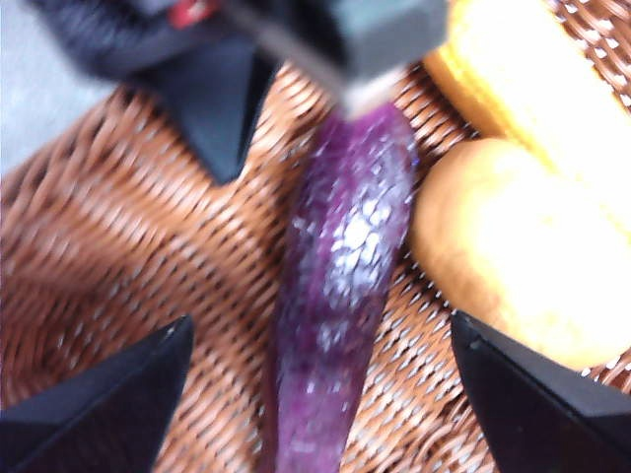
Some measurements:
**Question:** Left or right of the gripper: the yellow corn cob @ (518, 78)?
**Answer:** right

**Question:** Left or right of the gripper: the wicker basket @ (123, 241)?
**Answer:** left

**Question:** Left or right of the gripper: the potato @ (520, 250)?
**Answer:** right

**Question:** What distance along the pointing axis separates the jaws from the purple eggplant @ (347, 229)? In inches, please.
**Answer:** 0.3 inches

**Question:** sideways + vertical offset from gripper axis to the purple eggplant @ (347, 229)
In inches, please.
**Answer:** right 0.3 inches / up 1.1 inches

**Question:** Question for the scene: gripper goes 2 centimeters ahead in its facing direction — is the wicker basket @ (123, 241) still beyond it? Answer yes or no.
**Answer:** yes

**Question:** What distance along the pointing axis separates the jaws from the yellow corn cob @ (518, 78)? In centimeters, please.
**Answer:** 4.3 centimeters

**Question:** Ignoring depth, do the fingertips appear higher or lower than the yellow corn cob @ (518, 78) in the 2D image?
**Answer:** lower

